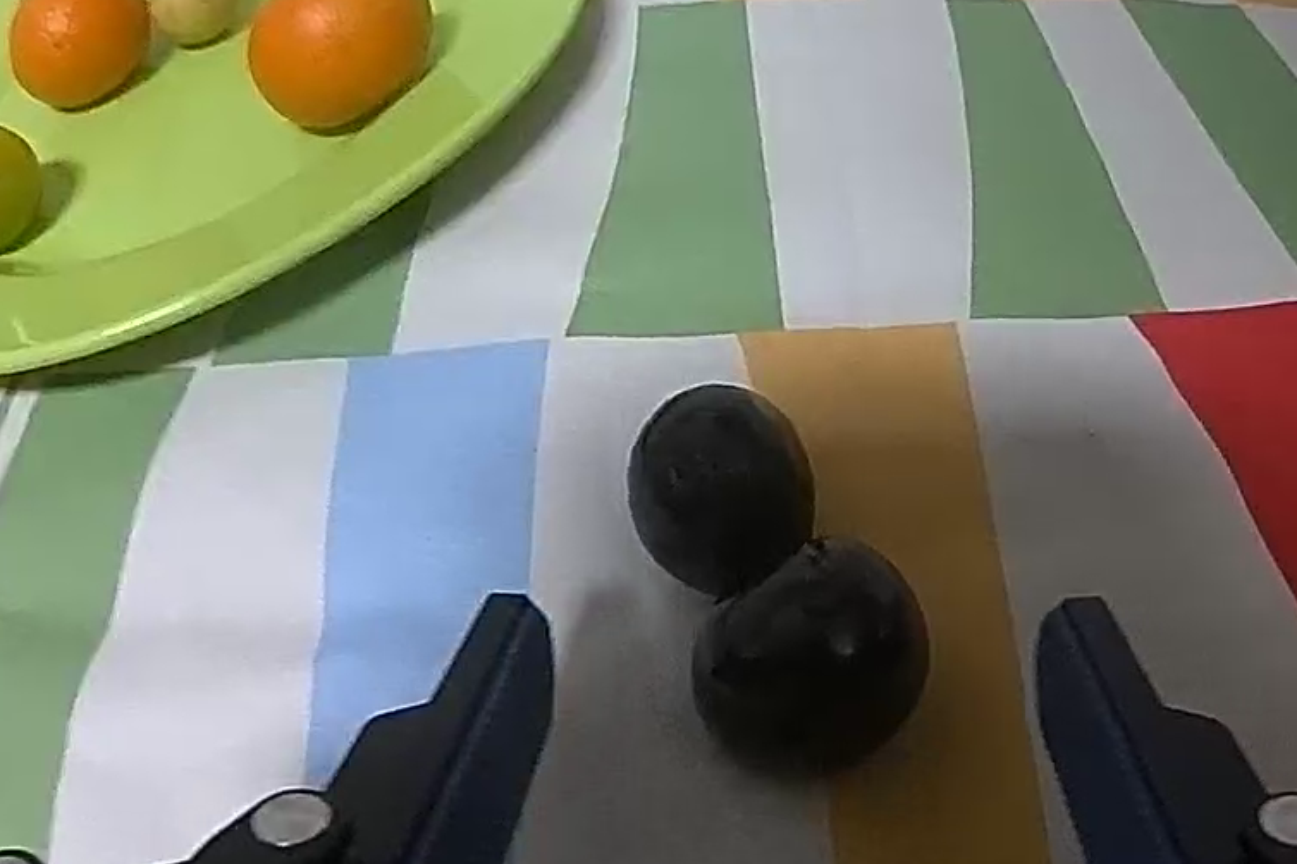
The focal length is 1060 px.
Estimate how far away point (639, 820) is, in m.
0.124
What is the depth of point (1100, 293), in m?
0.187
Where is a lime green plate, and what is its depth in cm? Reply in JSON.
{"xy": [179, 193], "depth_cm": 20.3}
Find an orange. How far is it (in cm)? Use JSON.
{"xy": [341, 37], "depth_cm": 19.4}
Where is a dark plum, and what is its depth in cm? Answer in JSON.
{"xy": [714, 481], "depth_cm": 13.5}
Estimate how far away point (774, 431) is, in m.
0.142
